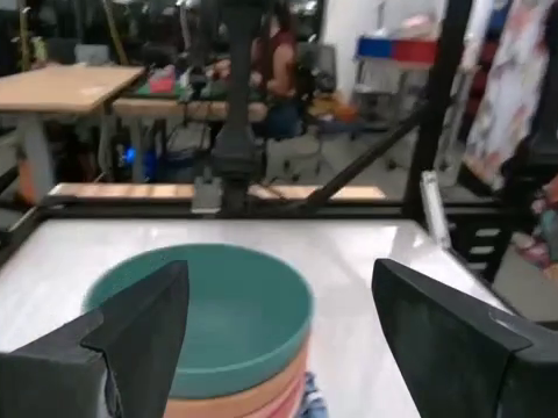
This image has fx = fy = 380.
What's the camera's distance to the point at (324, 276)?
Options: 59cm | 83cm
59cm

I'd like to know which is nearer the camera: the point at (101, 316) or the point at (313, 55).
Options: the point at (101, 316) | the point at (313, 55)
the point at (101, 316)

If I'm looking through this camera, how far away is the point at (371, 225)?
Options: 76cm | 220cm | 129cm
76cm

